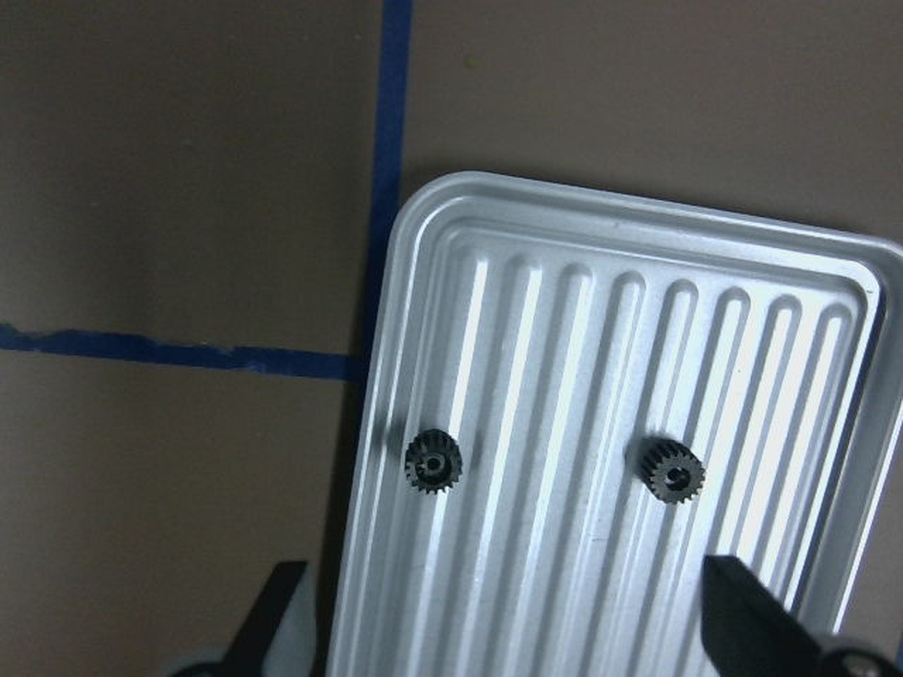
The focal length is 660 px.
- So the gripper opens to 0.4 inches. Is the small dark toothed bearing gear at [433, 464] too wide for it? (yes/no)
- Yes.
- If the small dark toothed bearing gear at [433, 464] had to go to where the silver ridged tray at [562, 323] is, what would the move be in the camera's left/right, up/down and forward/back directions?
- Right: 1.9 inches; up: 2.0 inches; forward: 0.1 inches.
